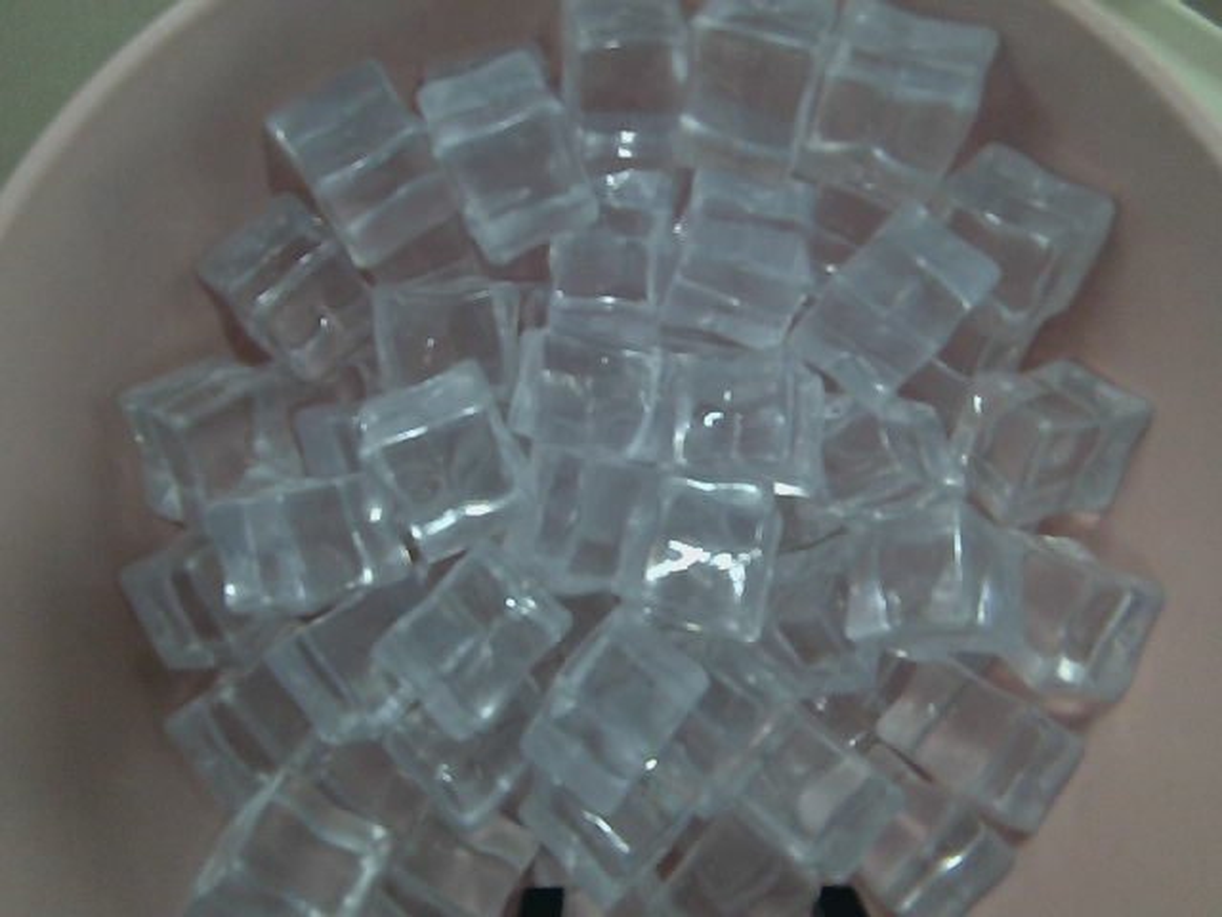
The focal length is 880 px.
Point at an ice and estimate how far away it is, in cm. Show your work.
Pixel: (499, 125)
Edges: (471, 67), (546, 241)
Span in pixels = √((546 − 471)² + (241 − 67)²) = 189 px
Physical span ≈ 3.4 cm
Depth = focal length × physical span / span in pixels = 880 × 3.4 / 189 = 15.8 cm
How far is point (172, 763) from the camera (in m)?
0.151
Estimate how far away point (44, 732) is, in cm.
13.3
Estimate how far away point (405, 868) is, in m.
0.148
